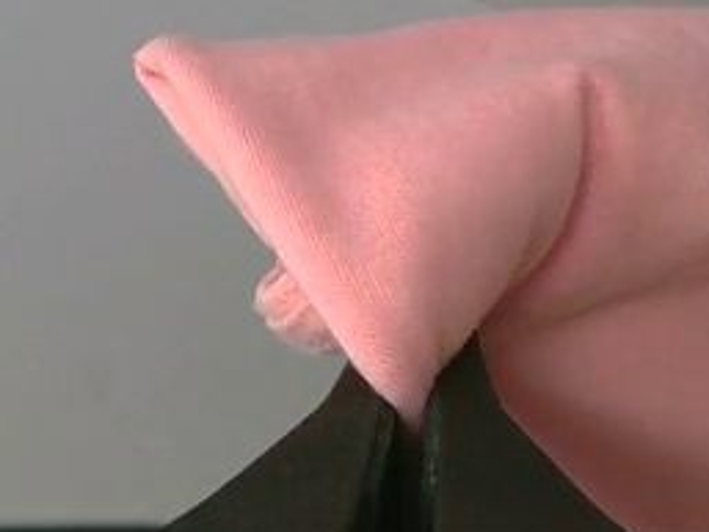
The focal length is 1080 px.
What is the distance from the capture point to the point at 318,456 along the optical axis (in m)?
0.10

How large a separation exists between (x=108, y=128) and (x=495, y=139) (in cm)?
28.2

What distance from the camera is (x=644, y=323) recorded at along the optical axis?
0.511ft

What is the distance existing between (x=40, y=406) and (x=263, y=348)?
8.5 centimetres

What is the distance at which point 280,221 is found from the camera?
0.12 m

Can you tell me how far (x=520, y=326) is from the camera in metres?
0.15

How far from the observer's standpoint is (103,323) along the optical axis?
15.19 inches

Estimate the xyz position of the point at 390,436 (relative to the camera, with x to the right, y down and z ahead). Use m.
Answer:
(0.004, 0.016, 0.103)

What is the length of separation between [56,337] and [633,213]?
27.1 centimetres

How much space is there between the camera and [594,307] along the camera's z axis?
152 mm

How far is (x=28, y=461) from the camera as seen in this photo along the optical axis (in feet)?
1.21

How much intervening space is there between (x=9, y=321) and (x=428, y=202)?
0.902ft

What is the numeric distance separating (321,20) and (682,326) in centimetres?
31.2

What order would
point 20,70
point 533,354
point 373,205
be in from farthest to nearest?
point 20,70 → point 533,354 → point 373,205

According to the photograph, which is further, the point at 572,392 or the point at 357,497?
the point at 572,392

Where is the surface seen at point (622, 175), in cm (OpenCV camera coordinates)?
(3.6, -1.2, 14.3)

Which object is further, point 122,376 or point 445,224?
point 122,376

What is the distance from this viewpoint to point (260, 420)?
0.42 meters

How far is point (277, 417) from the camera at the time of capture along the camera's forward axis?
42.0 centimetres

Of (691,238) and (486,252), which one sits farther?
(691,238)

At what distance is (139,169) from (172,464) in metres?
0.11

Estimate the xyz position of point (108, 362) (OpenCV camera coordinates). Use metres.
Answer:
(-0.084, 0.033, 0.387)

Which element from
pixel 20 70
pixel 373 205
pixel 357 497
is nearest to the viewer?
pixel 357 497
